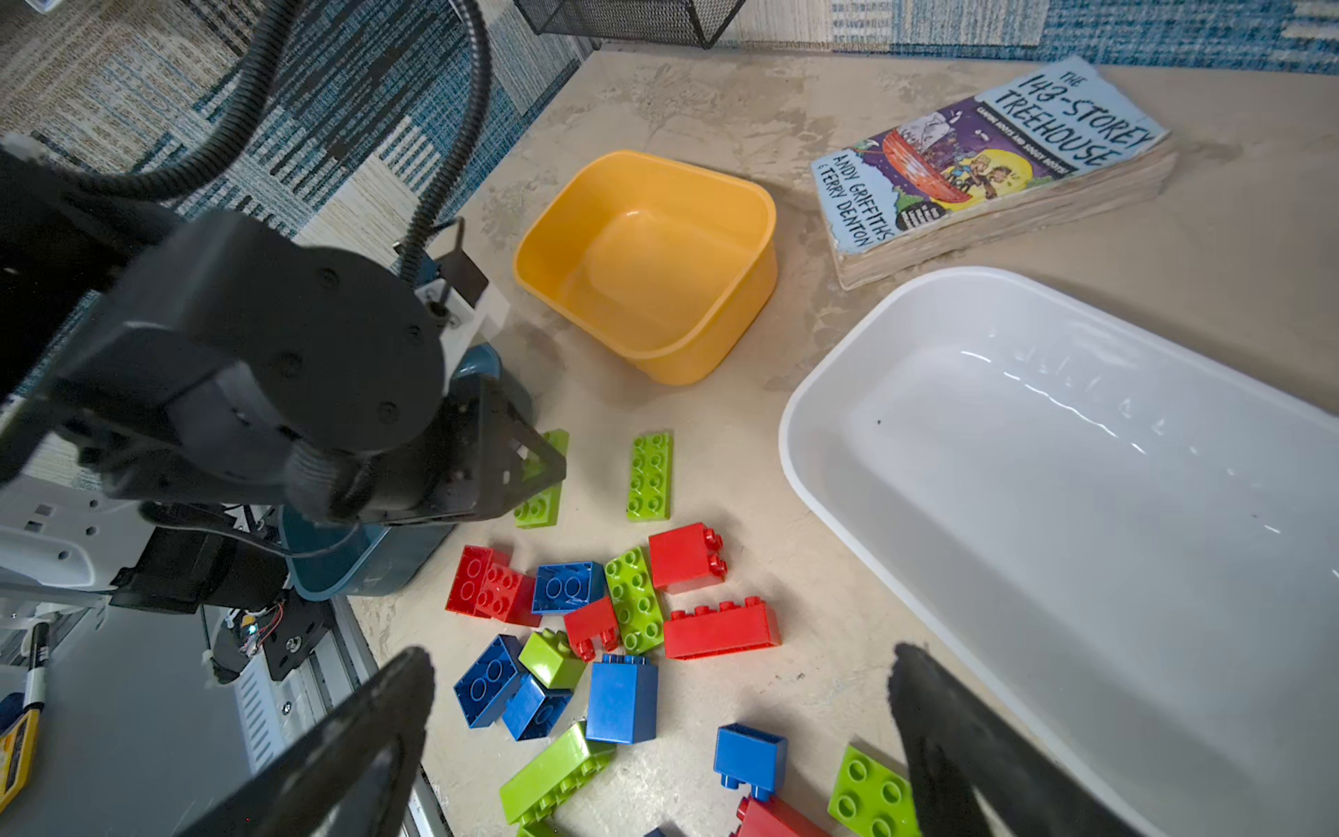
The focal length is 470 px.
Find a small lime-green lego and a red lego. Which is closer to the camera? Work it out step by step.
Small lime-green lego: at (653, 448), depth ≈ 38.3 cm
Red lego: at (736, 629), depth ≈ 27.6 cm
Compare the depths: 27.6 < 38.3
Closer: red lego
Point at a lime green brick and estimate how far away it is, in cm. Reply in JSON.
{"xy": [634, 600], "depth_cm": 32.9}
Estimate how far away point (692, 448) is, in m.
0.376
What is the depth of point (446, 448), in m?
0.235
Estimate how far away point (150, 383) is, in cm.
13.9
